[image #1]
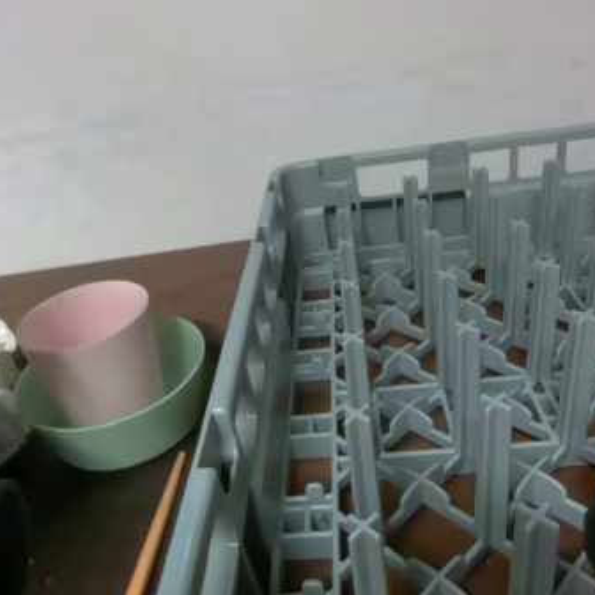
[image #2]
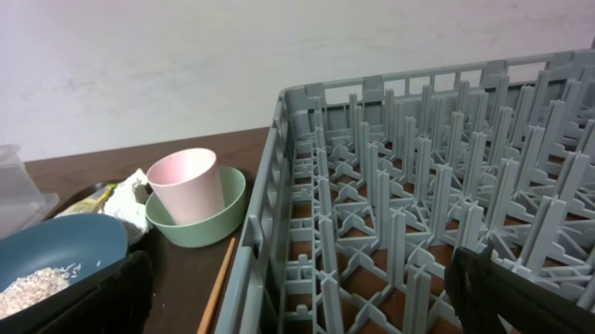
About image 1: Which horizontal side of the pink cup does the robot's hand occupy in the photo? right
